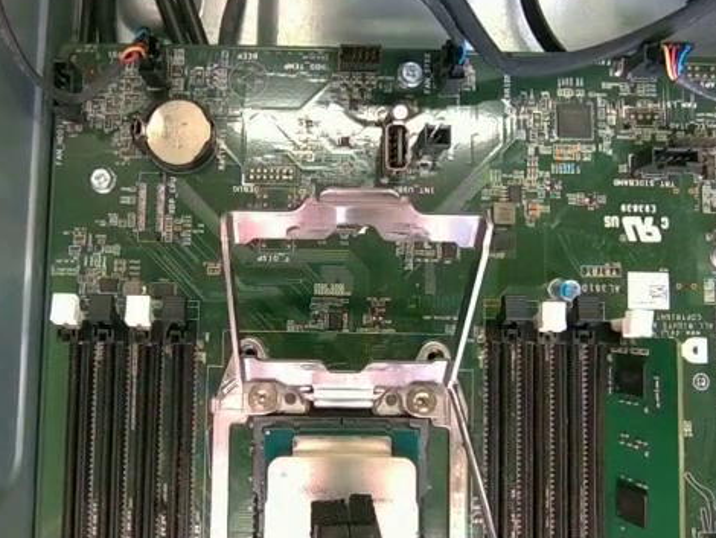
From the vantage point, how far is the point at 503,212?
18.9 cm

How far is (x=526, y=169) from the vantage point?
0.193 m

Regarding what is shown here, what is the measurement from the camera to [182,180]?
0.183 m

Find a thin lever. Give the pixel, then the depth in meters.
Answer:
(479, 477), 0.181 meters

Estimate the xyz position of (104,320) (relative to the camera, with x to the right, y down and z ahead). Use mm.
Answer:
(-70, 14, 161)

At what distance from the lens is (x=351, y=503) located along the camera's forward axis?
15.3 cm

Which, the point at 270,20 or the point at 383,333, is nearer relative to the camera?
the point at 383,333

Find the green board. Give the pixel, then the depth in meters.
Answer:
(177, 211), 0.182 meters

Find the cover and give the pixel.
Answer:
(358, 211)

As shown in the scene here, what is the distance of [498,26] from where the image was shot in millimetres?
210

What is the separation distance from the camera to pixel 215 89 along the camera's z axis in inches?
7.33

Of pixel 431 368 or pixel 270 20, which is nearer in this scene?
pixel 431 368

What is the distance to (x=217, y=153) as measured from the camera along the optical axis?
18.5 cm

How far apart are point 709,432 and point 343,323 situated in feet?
0.380

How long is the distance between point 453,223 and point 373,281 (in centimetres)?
4.9

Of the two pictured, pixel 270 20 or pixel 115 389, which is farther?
pixel 270 20

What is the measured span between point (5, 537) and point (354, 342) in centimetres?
11.2

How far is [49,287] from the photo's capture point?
0.176 metres

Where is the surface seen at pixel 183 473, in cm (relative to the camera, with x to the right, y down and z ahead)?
(-5.1, 6.0, 17.4)
